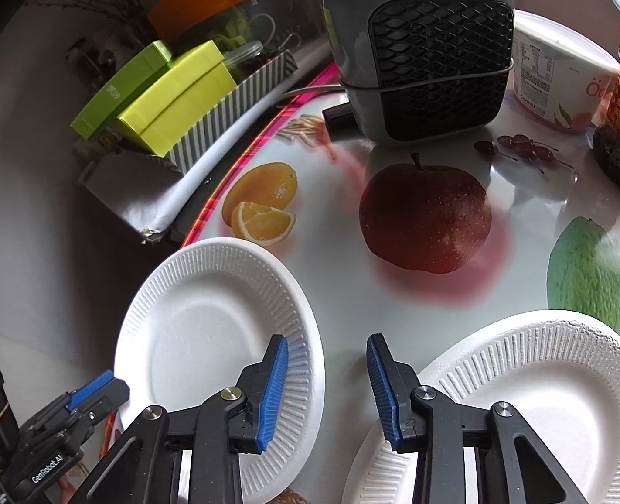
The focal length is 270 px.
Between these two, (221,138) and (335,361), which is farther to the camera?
(221,138)

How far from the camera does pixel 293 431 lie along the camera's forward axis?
4.01 inches

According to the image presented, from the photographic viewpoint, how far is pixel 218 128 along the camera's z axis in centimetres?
28.5

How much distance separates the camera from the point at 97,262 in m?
0.740

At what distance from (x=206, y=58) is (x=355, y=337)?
34.9 cm

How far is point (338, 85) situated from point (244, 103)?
4.95 inches

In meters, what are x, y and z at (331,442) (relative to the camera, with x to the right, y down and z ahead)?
(0.009, 0.094, 0.109)

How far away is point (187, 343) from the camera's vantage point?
160 millimetres

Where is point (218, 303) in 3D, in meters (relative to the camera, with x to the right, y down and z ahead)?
(-0.059, 0.032, 0.164)

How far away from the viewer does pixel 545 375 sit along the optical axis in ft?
0.257

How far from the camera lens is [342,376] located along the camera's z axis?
0.124 m

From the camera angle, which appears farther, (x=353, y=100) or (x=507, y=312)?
(x=353, y=100)

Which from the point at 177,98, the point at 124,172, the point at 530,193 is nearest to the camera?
the point at 530,193

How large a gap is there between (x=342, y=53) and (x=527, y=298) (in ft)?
0.534

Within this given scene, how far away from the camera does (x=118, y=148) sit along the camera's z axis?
1.686ft

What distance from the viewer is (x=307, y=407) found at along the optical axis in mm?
105

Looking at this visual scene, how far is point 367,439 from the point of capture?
0.091m

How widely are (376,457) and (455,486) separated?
0.061m

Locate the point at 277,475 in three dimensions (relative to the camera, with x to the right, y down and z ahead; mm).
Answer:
(-17, 102, 92)

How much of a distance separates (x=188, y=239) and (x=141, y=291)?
61 millimetres

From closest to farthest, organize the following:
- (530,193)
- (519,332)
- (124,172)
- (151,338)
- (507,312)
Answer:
(519,332)
(507,312)
(530,193)
(151,338)
(124,172)

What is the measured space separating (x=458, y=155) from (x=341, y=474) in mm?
209

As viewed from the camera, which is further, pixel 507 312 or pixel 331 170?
pixel 331 170
